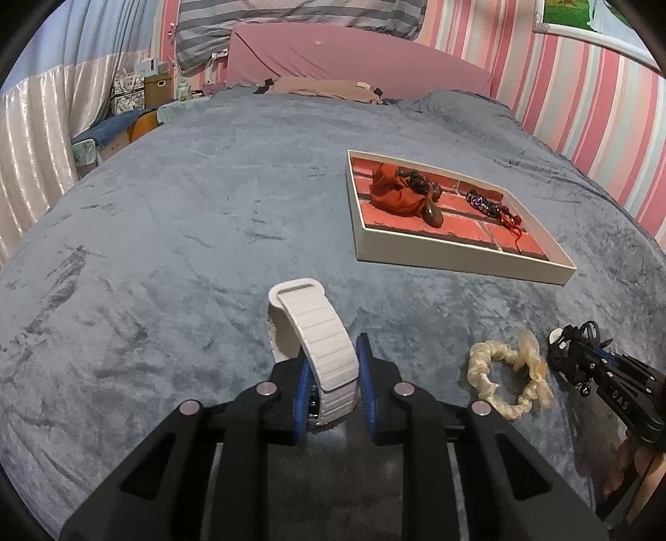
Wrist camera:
If you measured straight from point (219, 154) to the white watch seen at (316, 333) with a ruler, what would you get?
Answer: approximately 43.7 cm
If you measured straight from point (439, 215) to point (485, 111) with a ruler, what would you get?
Answer: approximately 154.4 cm
If you measured straight from point (367, 84) to point (218, 216) with a ruler, what would you get?
Answer: approximately 171.4 cm
If you measured straight from point (249, 328) to point (443, 70) with a ruler, what would you get?
Answer: approximately 211.2 cm
Is point (249, 328) located more distant from the camera compared to the white watch seen at (316, 333)?
Answer: yes
